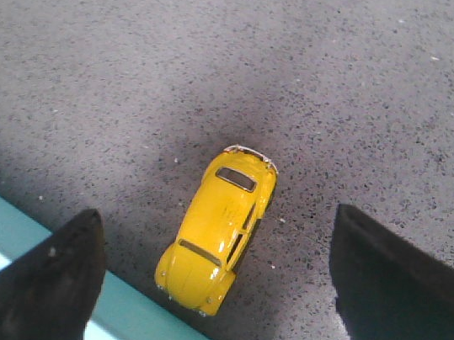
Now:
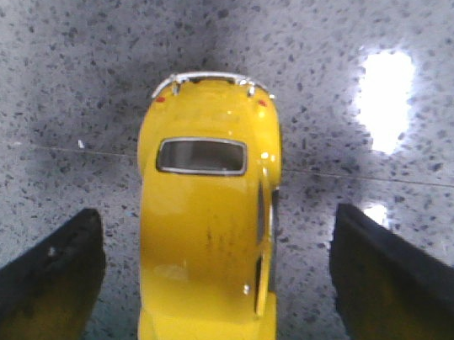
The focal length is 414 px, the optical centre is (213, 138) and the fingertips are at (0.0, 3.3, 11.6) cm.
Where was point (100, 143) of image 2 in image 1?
[185, 163]
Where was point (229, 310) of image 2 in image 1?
[216, 252]
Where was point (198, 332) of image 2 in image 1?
[194, 263]
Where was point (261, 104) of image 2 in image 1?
[270, 173]
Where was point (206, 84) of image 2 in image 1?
[250, 154]
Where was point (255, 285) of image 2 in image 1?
[233, 247]
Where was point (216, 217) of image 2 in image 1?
[232, 202]
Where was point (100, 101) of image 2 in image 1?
[196, 144]
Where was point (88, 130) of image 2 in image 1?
[182, 155]
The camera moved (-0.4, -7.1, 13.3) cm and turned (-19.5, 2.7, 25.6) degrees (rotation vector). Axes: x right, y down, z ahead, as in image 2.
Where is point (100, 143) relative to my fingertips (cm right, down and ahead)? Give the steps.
Match in image 1: (185, 163)
Lens distortion: small
Without the rotation = (185, 163) rotated by (19.5, -2.7, -25.6) degrees = (147, 38)
Parallax in y = 38 - 143 = -105 px
Pixels from centre = 38 - 138 = -100 px
Depth = (focal length × move down - pixels from centre × move ahead) / parallax = (414 × (-7.1) - (-100) × 13.3) / (-105) = (-2939.4 - (-1330)) / (-105) = -1609.4 / (-105) = 15.3 cm
Right of the camera = (x - centre x) × depth / focal length = (100 - 213) × 15.3 / 414 = -4.2 cm
Down from the camera = (y - centre y) × depth / focal length = (143 - 138) × 15.3 / 414 = 0.2 cm
From the fingertips = (right, down, depth) - fingertips = (-4.2, 0.2, 15.3) - (0.0, 3.3, 11.6) = (-4.2, -3.1, 3.7) cm
Is that point where the fingertips would close? no
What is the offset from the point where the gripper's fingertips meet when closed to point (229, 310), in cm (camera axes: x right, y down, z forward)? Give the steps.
Match in image 1: (216, 252)
Lens distortion: small
Without the rotation = (216, 252) rotated by (19.5, -2.7, -25.6) degrees = (214, 105)
Parallax in y = 105 - 310 = -205 px
Pixels from centre = 105 - 138 = -33 px
Depth = (focal length × move down - pixels from centre × move ahead) / parallax = (414 × (-7.1) - (-33) × 13.3) / (-205) = (-2939.4 - (-438.9)) / (-205) = -2500.5 / (-205) = 12.2 cm
Right of the camera = (x - centre x) × depth / focal length = (229 - 213) × 12.2 / 414 = 0.5 cm
Down from the camera = (y - centre y) × depth / focal length = (310 - 138) × 12.2 / 414 = 5.1 cm
From the fingertips = (right, down, depth) - fingertips = (0.5, 5.1, 12.2) - (0.0, 3.3, 11.6) = (0.5, 1.8, 0.6) cm
Is that point where the fingertips would close? maybe
